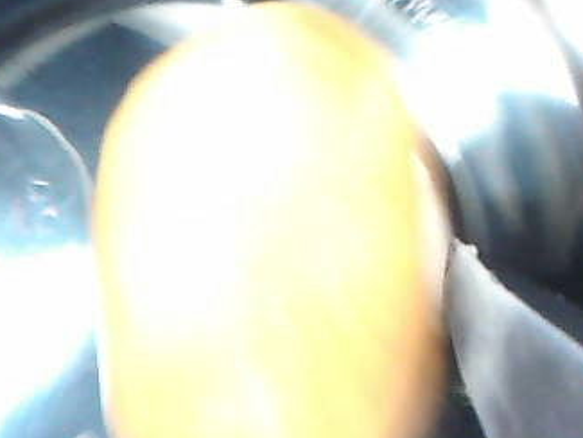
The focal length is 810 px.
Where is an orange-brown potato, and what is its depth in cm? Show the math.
Position in the image: (271, 329)
Opposite edges: (98, 282), (426, 263)
Apparent span = √((426 − 98)² + (282 − 263)²) = 329 px
Physical span ≈ 4.7 cm
Depth = focal length × physical span ÷ apparent span = 810 × 4.7 ÷ 329 = 11.6 cm
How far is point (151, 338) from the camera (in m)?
0.109
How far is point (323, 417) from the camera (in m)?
0.105
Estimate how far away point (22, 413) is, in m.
0.186
